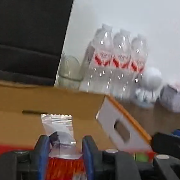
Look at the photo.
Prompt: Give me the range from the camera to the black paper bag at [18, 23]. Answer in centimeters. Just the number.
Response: 52.4

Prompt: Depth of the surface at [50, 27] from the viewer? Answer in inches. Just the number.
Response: 21.5

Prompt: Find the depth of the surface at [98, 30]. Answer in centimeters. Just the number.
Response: 70.4

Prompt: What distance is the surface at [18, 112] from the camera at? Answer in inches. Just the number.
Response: 19.9

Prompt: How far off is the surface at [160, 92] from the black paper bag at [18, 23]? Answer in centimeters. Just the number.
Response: 59.7

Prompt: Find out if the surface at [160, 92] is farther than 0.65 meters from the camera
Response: yes

